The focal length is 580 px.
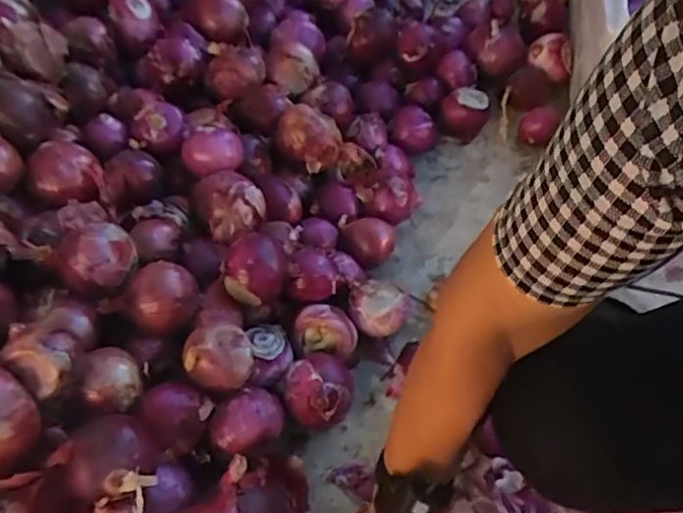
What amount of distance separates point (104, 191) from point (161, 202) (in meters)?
0.084

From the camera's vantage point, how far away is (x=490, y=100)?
106.9cm

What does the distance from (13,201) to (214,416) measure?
0.373 m

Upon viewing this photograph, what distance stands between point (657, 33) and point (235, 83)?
774 millimetres

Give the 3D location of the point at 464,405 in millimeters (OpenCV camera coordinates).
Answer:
(92, 112, 432)

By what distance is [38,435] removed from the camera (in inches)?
23.18

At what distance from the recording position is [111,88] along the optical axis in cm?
85.7

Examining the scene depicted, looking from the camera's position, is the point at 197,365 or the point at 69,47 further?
the point at 69,47

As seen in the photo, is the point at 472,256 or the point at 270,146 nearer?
the point at 472,256

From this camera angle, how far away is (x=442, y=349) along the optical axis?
1.400ft

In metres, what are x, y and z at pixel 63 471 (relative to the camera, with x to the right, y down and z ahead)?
(-0.272, 0.210, 0.566)

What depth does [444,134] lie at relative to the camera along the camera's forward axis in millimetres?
1050

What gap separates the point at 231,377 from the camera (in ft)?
2.253

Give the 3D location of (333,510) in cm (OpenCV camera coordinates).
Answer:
(-0.9, 30.5, 69.4)

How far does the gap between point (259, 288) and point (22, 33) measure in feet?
1.509

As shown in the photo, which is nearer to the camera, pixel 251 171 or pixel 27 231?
pixel 27 231

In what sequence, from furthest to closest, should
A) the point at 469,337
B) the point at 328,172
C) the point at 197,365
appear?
1. the point at 328,172
2. the point at 197,365
3. the point at 469,337

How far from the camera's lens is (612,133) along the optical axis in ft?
0.873

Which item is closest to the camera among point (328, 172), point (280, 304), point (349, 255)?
point (280, 304)

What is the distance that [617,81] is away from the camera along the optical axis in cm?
26.3

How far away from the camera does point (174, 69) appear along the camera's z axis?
847 millimetres

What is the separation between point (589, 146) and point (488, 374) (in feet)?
0.657

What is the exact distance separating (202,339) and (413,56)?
699mm
